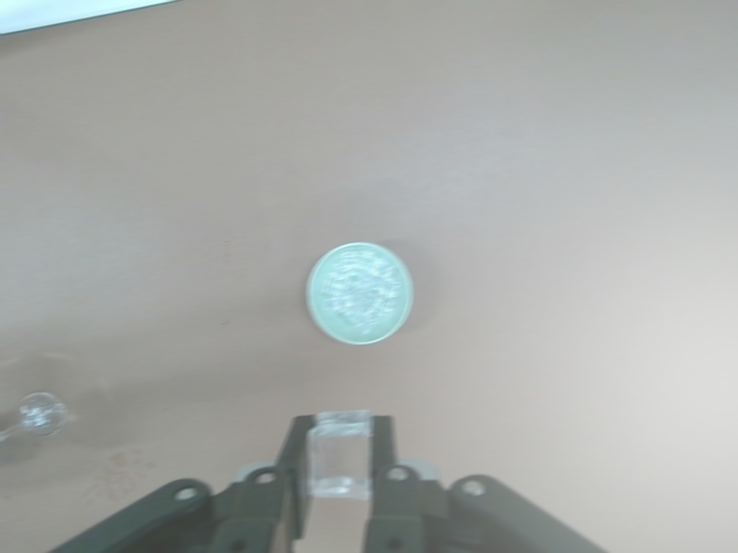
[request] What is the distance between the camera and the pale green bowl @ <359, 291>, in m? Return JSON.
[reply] {"result_m": 0.606}
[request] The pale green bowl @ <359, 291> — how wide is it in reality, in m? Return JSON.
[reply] {"result_m": 0.136}
